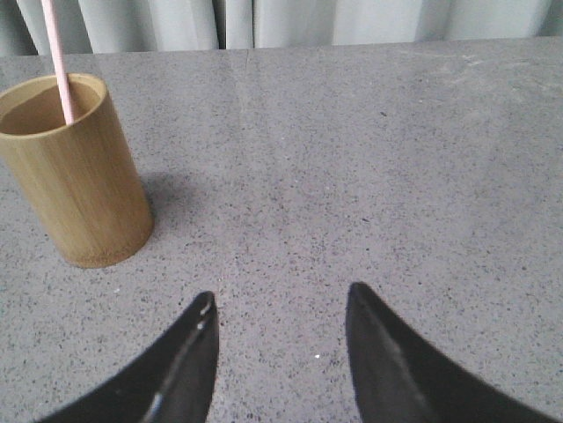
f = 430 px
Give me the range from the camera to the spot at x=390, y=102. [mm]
Roughly 517 mm.
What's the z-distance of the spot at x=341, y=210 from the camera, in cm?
Roughly 38.8 cm.
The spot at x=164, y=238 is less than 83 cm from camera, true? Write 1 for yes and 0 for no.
1
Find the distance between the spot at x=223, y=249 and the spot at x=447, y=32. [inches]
Roughly 20.1 in.
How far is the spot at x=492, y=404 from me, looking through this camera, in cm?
Roughly 6.3 cm.
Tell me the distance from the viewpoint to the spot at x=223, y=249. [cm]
Roughly 35.9 cm.
